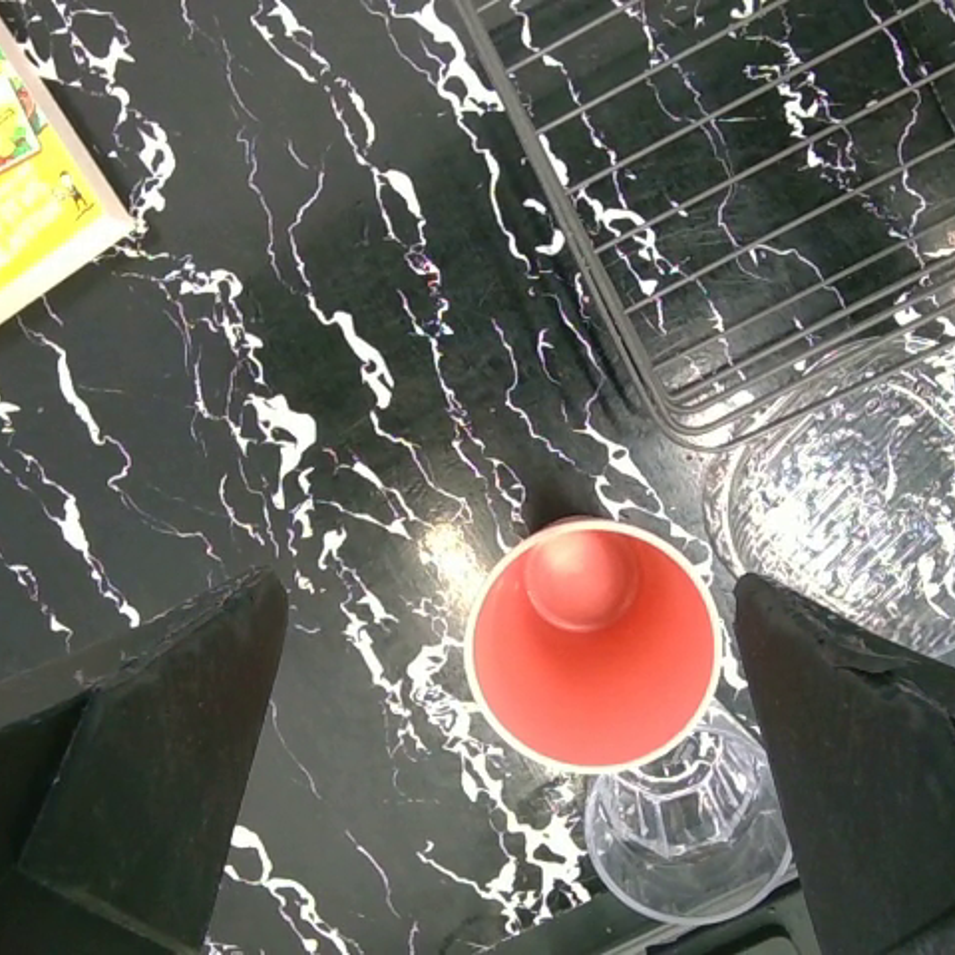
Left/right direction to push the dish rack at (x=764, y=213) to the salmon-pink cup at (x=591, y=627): left.
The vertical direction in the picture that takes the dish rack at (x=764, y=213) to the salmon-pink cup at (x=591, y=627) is down.
